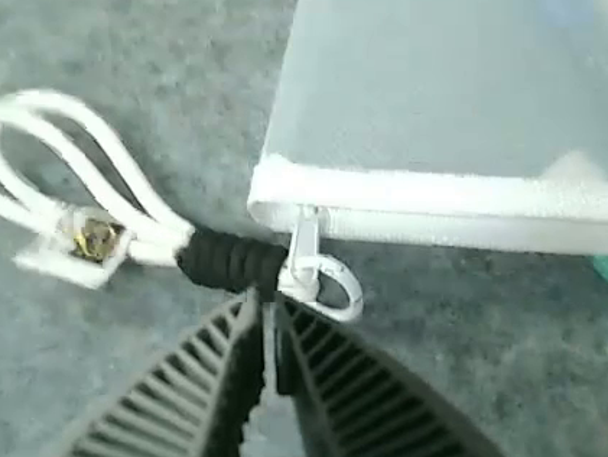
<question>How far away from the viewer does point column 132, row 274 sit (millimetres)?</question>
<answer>About 196 millimetres.</answer>
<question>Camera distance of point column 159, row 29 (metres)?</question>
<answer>About 0.228 metres.</answer>
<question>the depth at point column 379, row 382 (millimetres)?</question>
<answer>About 101 millimetres.</answer>
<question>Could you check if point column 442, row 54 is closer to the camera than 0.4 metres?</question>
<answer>Yes.</answer>
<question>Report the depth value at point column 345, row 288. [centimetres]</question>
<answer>About 18.2 centimetres.</answer>
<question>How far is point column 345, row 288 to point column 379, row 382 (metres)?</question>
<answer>About 0.081 metres.</answer>
